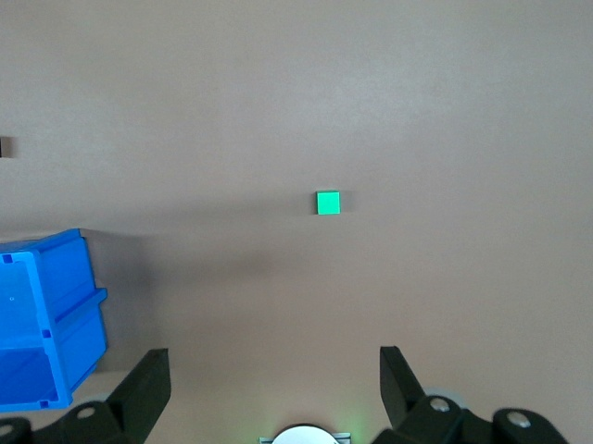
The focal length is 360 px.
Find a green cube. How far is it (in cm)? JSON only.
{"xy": [328, 199], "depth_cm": 58.5}
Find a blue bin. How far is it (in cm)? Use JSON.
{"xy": [52, 330], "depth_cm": 51.2}
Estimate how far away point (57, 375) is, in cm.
52.9
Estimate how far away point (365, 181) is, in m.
0.60
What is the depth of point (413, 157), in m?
0.59
